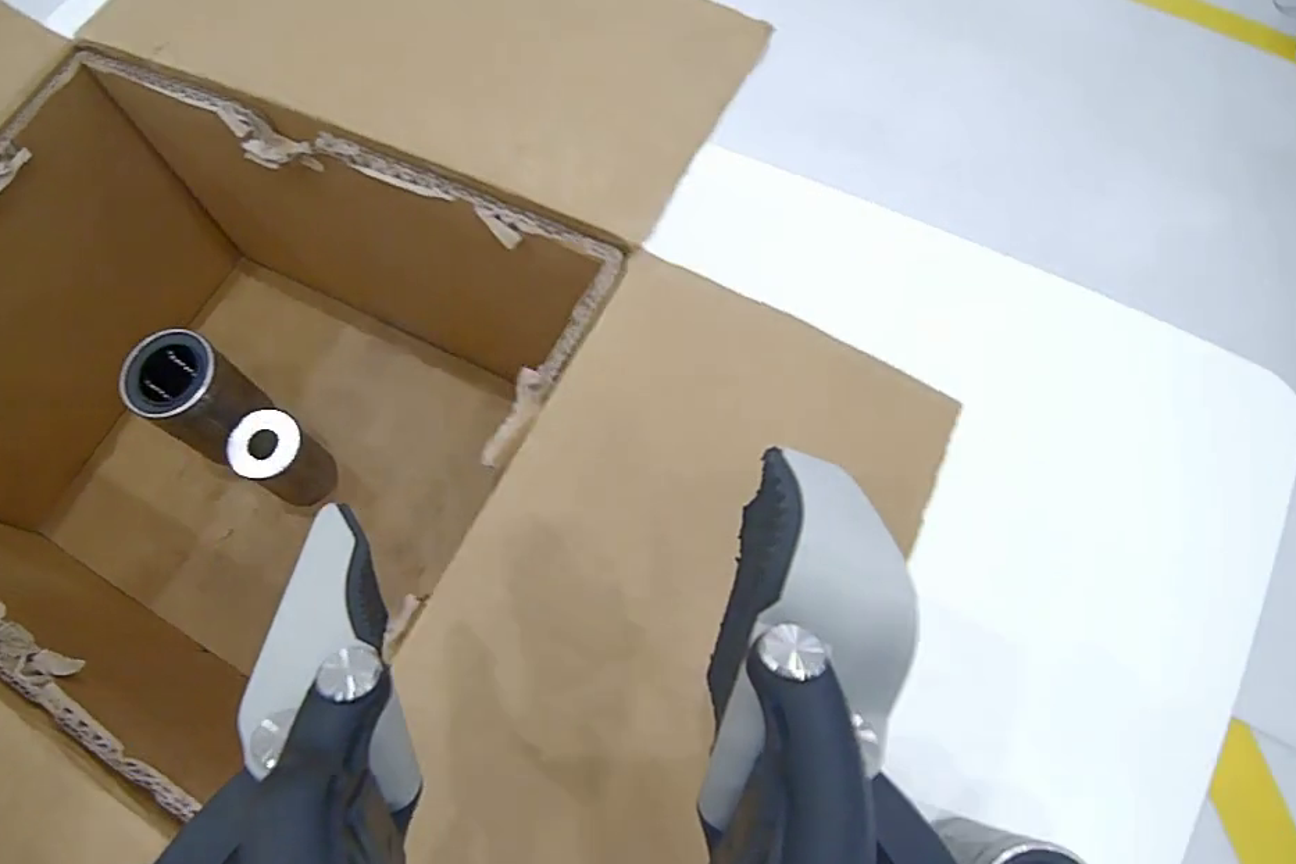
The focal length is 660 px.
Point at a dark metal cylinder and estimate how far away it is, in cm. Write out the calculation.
Location: (177, 379)
Edges: (209, 457), (253, 384)
Apparent span = √((253 - 209)² + (457 - 384)²) = 85 px
Physical span ≈ 4.7 cm
Distance = focal length × physical span / apparent span = 660 × 4.7 / 85 = 36.5 cm
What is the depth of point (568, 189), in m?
0.237
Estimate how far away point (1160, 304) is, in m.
0.989
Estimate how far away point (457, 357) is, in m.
0.398
